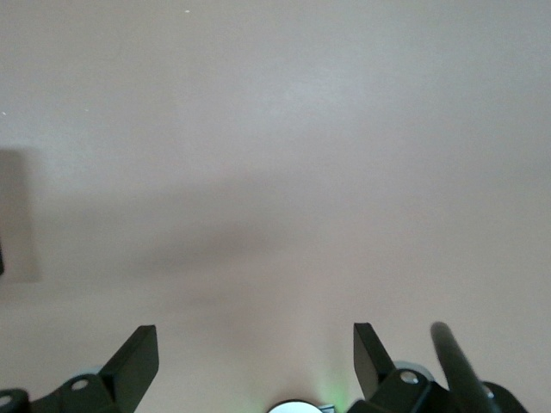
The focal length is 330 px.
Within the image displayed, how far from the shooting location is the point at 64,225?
24.59 inches

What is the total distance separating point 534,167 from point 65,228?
89.3cm

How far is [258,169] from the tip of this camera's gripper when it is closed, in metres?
0.467

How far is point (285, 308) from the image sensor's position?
0.674 meters

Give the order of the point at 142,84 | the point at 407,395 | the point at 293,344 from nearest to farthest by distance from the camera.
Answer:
the point at 407,395 → the point at 142,84 → the point at 293,344

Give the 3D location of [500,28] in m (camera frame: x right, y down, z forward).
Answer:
(0.383, -0.308, 0.568)

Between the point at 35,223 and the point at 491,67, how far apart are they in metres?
0.878

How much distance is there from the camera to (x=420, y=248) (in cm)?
65.3

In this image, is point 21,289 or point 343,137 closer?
point 343,137

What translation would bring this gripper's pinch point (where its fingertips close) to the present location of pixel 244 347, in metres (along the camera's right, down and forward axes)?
(-0.057, 0.230, 0.527)

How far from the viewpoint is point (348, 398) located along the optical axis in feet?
2.389

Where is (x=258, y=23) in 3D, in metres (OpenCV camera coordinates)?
(-0.032, -0.310, 0.557)

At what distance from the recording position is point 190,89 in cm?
57.7

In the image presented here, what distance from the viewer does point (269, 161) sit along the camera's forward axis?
60.8 cm

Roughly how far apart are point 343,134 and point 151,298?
49.0 cm

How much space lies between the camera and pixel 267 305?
67.1cm

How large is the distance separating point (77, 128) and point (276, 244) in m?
0.417

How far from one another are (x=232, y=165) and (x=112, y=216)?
0.813 ft

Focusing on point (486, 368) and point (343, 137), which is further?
point (486, 368)

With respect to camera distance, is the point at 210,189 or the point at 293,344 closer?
the point at 210,189

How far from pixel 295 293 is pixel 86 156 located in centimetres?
47.0

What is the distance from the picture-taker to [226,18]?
0.554m

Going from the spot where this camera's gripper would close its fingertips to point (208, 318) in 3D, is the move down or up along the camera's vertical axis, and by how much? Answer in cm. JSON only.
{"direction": "down", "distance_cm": 16.6}

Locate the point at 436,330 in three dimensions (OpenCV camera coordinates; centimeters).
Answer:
(31.8, 24.7, 66.3)

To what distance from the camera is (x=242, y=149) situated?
0.602 m

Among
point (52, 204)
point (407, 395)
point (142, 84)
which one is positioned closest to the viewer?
point (407, 395)

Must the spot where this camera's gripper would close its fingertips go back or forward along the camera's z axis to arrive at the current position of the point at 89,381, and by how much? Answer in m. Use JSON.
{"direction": "back", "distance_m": 0.058}
